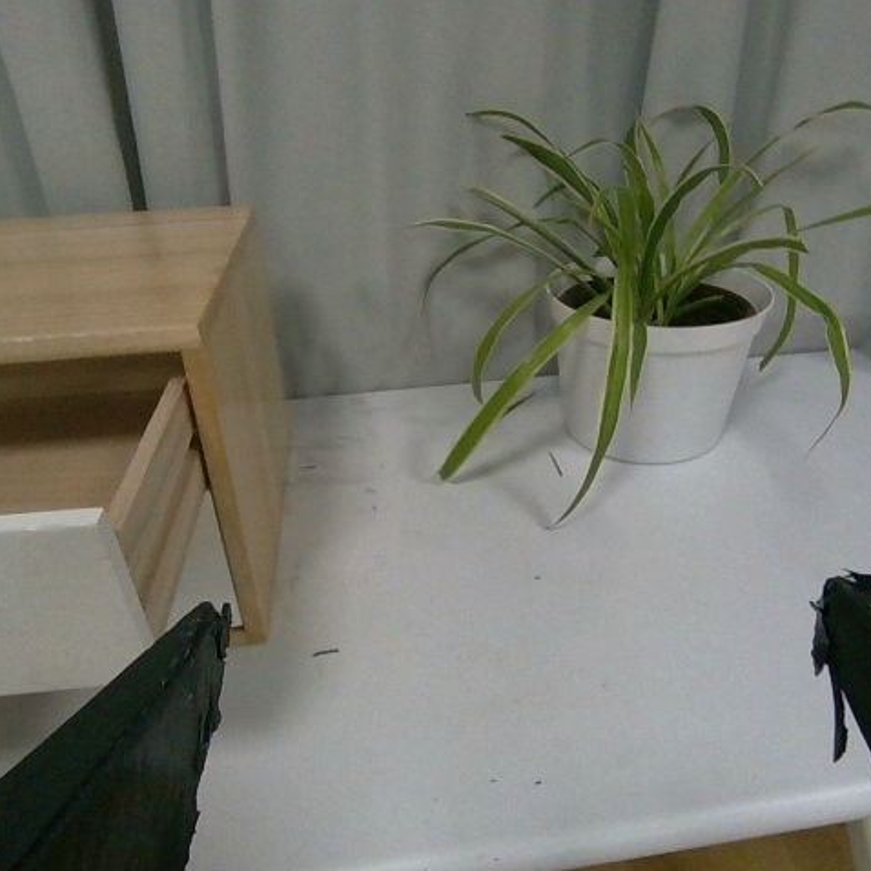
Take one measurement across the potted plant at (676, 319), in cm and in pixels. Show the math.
Real size ≈ 29.3 cm
Endpoints: (672, 111), (680, 458)
Size in pixels = sqrt((680 - 672)^2 + (458 - 111)^2) = 347 px
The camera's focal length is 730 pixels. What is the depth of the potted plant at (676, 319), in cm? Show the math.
Depth = focal length * real size / size in pixels = 730 * 29.3 / 347 = 61.6 cm
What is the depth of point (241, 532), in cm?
40.1
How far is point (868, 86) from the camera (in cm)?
61.8
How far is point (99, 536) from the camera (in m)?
0.236
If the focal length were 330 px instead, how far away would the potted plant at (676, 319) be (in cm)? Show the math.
Depth = focal length * real size / size in pixels = 330 * 29.3 / 347 = 27.9 cm
